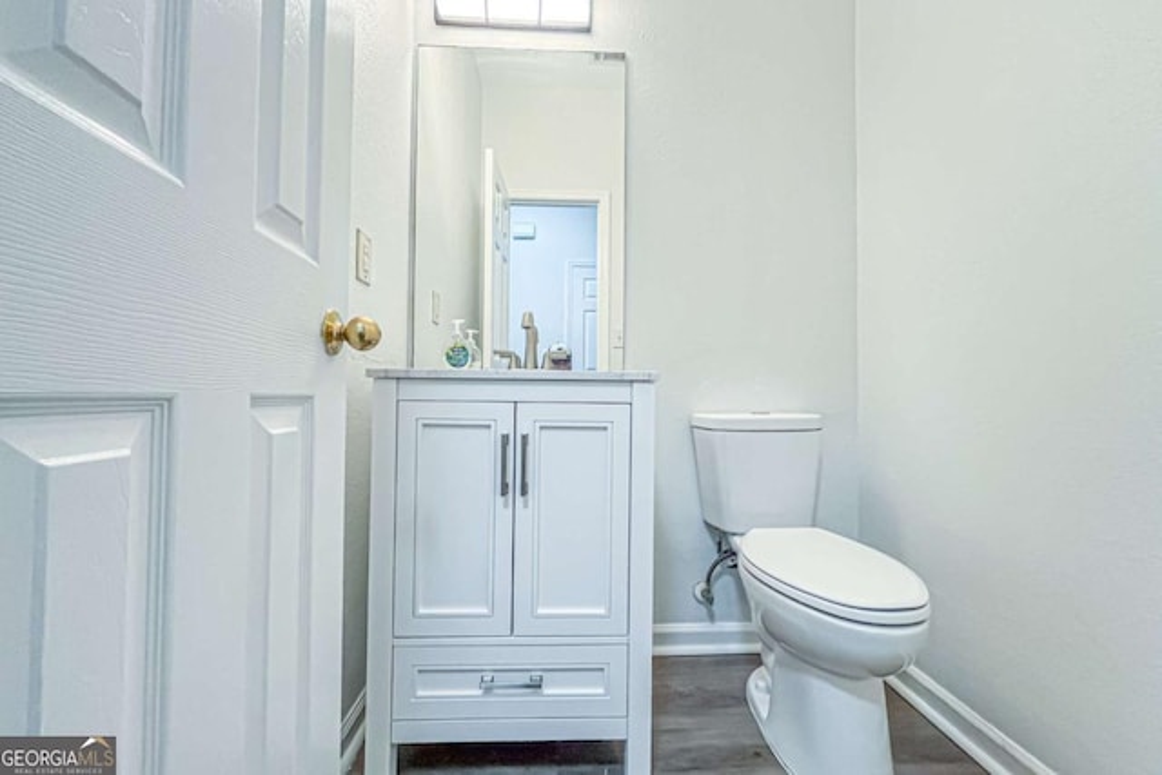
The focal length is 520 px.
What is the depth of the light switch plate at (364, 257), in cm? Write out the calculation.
Edge pixels: (363, 231), (363, 285)
Actual size: about 12.9 cm
Apparent size = 285 - 231 = 54 px
Depth = focal length * actual size / apparent size = 520 * 12.9 / 54 = 124.2 cm
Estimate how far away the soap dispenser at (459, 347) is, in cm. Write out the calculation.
Edge pixels: (458, 319), (458, 368)
Actual size: about 13.8 cm
Apparent size = 368 - 319 = 49 px
Depth = focal length * actual size / apparent size = 520 * 13.8 / 49 = 146.4 cm
